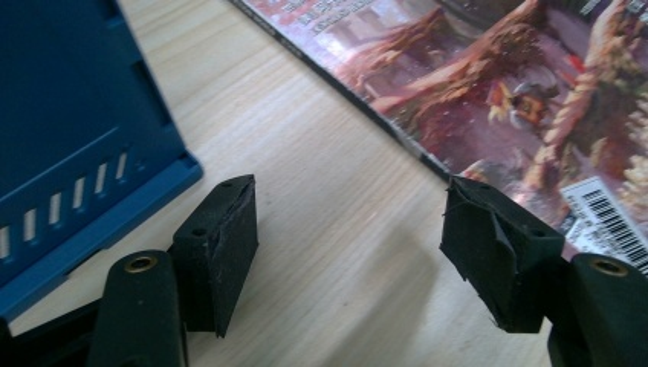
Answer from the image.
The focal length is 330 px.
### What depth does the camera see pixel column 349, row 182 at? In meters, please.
~0.120 m

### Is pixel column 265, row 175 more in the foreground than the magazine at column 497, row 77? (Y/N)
Y

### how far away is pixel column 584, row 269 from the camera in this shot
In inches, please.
~2.4 in

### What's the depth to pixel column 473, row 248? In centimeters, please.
~8.1 cm

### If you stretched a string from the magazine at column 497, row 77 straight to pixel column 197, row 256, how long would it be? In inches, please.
~5.5 in

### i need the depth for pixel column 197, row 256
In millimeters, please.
~65 mm

